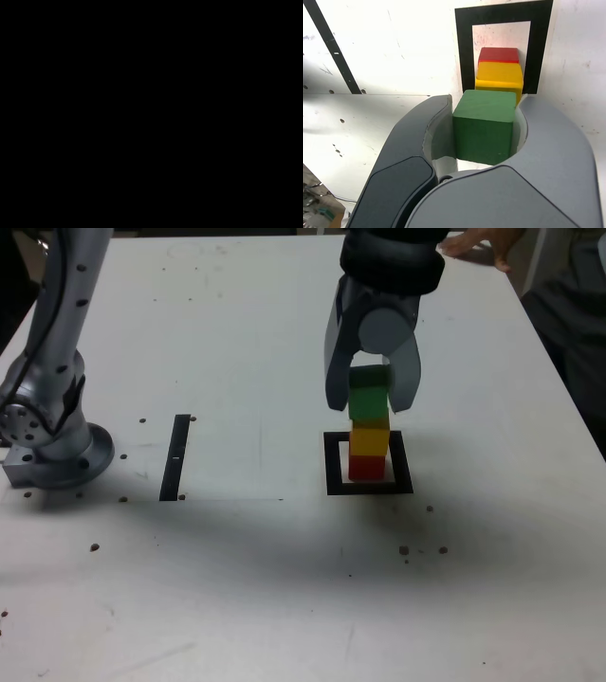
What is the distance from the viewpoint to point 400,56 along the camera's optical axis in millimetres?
246

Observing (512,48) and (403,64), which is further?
(403,64)

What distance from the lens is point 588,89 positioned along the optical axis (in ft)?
0.724

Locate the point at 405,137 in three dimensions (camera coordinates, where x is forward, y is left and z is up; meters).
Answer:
(0.086, 0.022, -0.011)

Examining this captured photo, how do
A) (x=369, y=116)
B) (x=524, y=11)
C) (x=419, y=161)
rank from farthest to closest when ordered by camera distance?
1. (x=369, y=116)
2. (x=524, y=11)
3. (x=419, y=161)

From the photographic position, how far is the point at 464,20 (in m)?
0.202

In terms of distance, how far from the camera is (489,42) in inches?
8.34

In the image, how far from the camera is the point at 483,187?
0.186 ft

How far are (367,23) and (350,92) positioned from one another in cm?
12.7

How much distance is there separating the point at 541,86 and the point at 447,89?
12.3 cm

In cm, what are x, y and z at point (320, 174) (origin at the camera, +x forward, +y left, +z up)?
(53.6, 38.8, -17.6)

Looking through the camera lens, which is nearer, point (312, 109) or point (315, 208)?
point (312, 109)

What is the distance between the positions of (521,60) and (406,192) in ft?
0.664

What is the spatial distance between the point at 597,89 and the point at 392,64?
26.3cm

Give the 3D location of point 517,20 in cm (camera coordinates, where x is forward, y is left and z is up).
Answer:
(19.2, -6.8, 9.8)

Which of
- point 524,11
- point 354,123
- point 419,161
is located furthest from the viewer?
point 354,123

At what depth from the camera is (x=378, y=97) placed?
0.300 meters

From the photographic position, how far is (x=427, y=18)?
0.686ft

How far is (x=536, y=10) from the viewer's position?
0.601ft

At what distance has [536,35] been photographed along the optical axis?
0.646ft

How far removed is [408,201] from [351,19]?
250mm

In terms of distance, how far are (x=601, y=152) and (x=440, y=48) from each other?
0.278 m

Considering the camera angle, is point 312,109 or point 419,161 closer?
point 419,161
